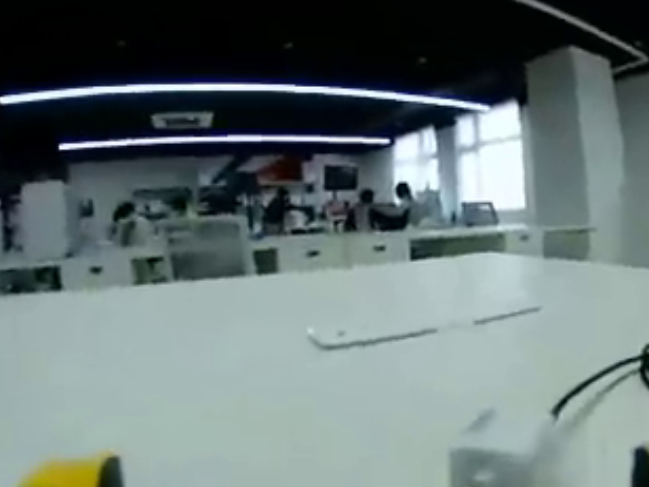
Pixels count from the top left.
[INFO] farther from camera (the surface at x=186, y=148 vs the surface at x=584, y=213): the surface at x=186, y=148
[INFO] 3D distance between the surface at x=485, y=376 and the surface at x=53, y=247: 7.6 ft
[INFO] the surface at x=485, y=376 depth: 1.0 ft
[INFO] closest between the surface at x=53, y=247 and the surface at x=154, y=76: the surface at x=53, y=247
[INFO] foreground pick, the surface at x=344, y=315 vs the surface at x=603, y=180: the surface at x=344, y=315
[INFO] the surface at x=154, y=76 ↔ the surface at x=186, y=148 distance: 5.8 ft
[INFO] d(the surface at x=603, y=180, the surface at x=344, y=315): 14.2 ft
